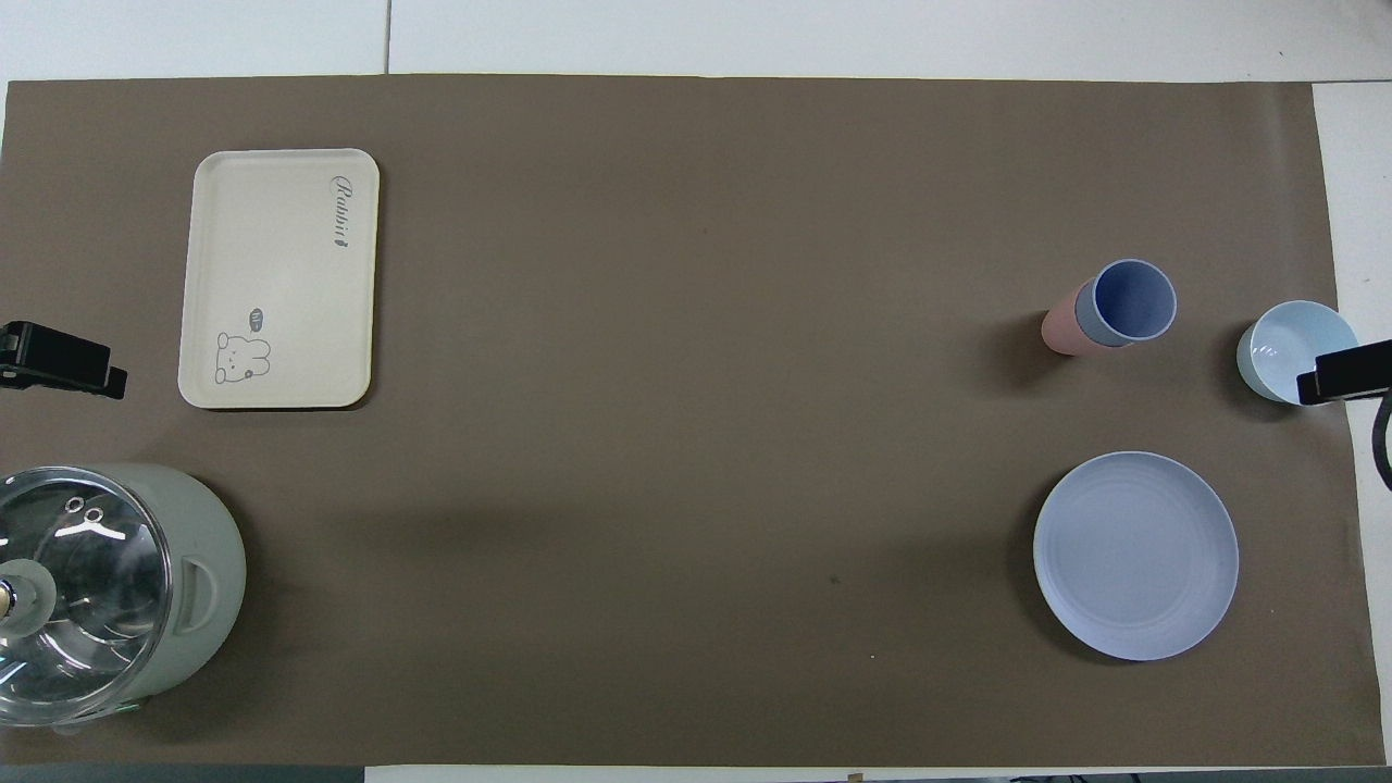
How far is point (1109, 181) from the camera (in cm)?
88.5
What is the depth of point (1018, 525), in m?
0.841
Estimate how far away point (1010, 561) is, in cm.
83.8
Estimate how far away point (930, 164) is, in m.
0.890
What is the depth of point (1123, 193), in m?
0.885
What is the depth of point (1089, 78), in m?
0.903
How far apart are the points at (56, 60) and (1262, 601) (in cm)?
155.9
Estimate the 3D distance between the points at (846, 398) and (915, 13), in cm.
48.7
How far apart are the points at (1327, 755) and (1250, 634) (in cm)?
14.6
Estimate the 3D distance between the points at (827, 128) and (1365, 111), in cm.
64.7
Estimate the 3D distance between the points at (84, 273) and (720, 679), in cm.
87.9
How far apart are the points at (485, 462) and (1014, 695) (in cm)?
64.2
